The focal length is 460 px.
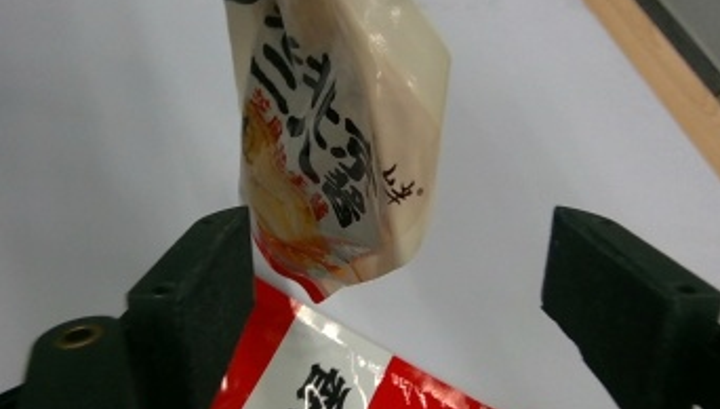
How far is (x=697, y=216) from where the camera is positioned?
1.086 feet

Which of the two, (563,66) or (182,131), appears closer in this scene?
(182,131)

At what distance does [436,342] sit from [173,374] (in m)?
0.216

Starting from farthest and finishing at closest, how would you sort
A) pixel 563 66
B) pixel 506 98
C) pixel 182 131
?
pixel 563 66
pixel 506 98
pixel 182 131

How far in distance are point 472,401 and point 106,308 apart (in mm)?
205

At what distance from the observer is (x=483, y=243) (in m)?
0.297

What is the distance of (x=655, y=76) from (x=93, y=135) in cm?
47.0

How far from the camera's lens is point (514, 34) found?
0.392 meters

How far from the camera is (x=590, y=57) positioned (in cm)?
39.2

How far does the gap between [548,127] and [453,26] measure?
0.118 m

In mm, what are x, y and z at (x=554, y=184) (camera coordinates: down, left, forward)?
(-14, -140, 326)

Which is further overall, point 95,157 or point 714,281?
point 714,281

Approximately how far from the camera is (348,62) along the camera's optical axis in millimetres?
77

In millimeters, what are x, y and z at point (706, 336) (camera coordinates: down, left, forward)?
(20, -52, 67)

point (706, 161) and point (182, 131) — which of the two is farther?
point (706, 161)

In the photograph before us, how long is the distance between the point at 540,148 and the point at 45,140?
33.6 centimetres

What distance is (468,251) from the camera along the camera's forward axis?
0.960ft

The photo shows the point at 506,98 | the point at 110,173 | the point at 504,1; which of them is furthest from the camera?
the point at 504,1

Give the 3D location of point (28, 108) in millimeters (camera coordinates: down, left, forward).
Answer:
(-62, 214, 295)

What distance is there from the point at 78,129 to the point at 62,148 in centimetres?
1.6

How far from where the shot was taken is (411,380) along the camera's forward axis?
0.250 metres

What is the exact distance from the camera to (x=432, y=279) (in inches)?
11.05

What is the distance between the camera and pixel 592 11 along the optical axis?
0.450 meters
